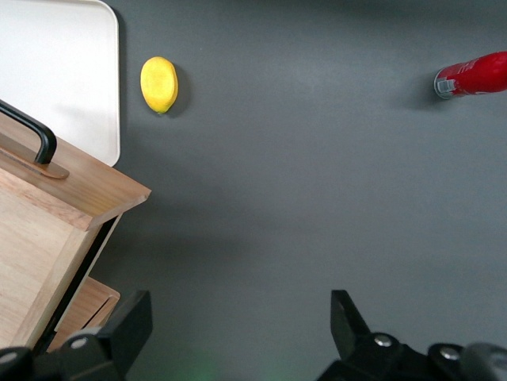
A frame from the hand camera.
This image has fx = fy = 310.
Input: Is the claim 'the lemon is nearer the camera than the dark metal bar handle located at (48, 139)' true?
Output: no
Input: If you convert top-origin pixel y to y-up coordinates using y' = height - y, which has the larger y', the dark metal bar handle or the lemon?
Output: the lemon
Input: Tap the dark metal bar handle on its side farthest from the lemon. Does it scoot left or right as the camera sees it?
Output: right
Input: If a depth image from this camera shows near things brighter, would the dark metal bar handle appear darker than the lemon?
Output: no
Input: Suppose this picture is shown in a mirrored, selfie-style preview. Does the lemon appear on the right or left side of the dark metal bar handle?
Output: left
